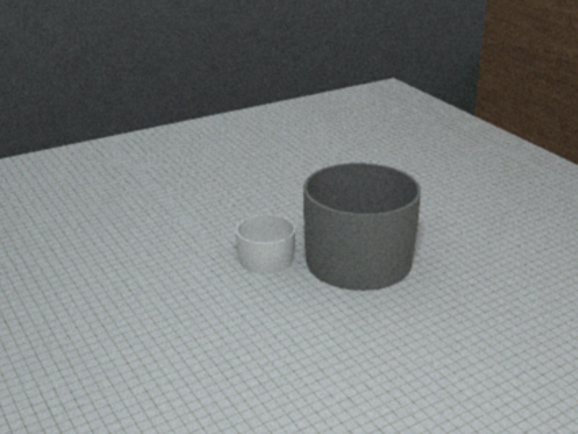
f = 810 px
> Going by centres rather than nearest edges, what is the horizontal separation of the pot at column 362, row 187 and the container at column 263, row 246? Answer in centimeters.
8
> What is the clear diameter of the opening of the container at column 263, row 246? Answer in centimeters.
5
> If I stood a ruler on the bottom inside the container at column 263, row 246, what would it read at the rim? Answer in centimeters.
3
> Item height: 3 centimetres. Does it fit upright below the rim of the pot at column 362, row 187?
yep
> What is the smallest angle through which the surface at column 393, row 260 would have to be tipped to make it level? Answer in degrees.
87
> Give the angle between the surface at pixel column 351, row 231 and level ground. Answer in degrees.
89
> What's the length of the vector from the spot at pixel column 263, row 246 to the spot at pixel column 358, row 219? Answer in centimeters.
9
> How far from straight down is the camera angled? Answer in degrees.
61
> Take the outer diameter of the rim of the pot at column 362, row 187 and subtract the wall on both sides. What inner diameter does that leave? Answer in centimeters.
9
